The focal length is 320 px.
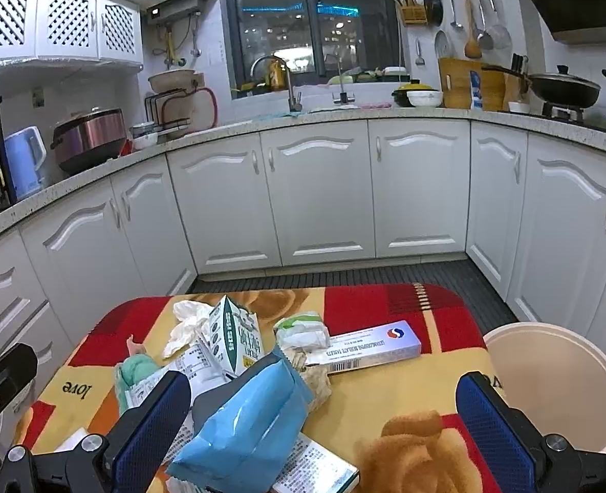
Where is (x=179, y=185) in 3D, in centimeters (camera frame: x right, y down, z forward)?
(-58.9, -30.3, 141.5)

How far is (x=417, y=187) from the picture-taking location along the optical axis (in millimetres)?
1349

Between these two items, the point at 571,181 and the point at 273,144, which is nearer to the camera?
the point at 571,181

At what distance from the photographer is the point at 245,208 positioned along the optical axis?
4.754 feet

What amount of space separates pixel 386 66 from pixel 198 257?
1.578 metres

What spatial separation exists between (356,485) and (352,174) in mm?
1277

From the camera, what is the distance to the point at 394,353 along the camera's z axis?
0.298 m

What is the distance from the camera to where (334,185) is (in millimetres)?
1377

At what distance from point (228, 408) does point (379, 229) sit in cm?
135.1

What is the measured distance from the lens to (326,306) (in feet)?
1.370

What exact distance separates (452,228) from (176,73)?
168.7cm

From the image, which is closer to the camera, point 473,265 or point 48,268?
point 48,268

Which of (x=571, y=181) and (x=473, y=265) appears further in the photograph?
(x=473, y=265)

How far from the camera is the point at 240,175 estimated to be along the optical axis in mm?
1382

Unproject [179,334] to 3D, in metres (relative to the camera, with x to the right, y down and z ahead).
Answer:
(-0.161, 0.110, 0.374)

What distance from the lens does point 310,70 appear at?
177.3 centimetres

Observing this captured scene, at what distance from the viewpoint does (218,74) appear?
1.680 m

